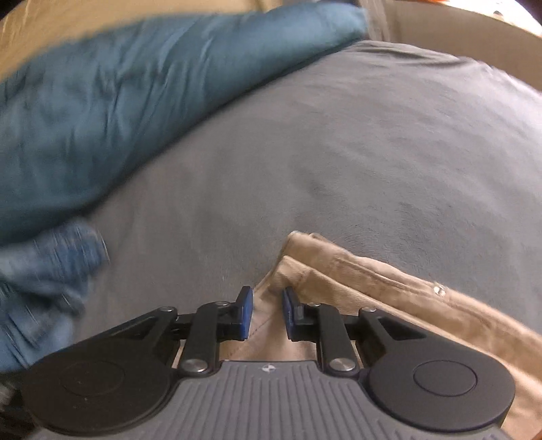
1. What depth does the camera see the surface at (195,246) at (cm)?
approximately 22.7 centimetres
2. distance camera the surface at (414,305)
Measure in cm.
approximately 11.3 centimetres
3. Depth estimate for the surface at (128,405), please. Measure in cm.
approximately 3.7 centimetres
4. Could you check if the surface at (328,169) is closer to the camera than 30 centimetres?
yes
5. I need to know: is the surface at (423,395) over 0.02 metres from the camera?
yes
